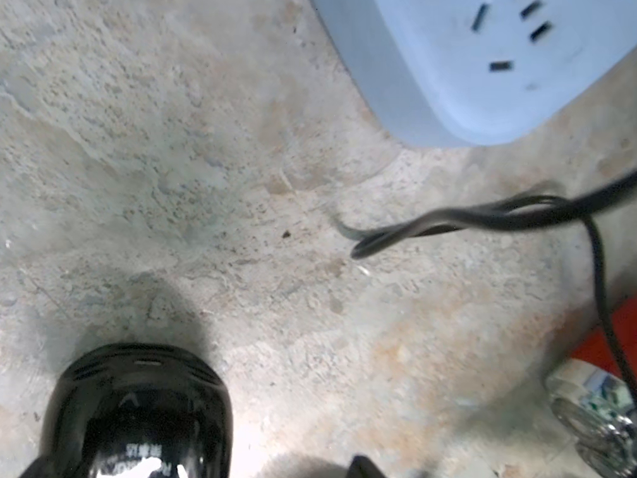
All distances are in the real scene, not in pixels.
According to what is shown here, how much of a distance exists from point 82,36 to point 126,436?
0.103 meters

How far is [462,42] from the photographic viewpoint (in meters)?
0.122

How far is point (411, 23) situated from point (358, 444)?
0.443ft

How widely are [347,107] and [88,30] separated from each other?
0.270ft

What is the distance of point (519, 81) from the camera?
0.132 metres

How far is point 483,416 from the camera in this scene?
0.638ft

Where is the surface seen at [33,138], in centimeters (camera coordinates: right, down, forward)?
(-8.0, -2.7, 10.4)

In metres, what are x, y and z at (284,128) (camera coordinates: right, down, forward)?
(-0.012, -0.033, 0.136)

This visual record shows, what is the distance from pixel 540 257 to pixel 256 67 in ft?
0.423

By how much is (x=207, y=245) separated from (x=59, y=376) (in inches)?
2.41

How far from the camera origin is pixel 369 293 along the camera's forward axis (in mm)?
161

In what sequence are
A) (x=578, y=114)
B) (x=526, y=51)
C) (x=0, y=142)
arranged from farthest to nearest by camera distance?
(x=578, y=114) → (x=526, y=51) → (x=0, y=142)

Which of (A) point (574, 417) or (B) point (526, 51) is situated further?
(A) point (574, 417)

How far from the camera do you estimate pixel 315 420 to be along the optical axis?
0.529 feet

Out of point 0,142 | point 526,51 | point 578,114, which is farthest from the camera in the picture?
point 578,114

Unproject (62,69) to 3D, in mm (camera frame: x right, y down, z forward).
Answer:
(-71, -45, 104)

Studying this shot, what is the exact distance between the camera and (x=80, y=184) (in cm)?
11.2

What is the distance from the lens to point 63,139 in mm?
107

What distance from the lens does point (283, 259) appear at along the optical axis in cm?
14.4

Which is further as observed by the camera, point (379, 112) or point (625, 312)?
point (625, 312)

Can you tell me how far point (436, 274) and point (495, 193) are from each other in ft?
0.113

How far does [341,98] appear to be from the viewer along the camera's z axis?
0.469 ft

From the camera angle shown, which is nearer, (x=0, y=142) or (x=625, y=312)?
(x=0, y=142)
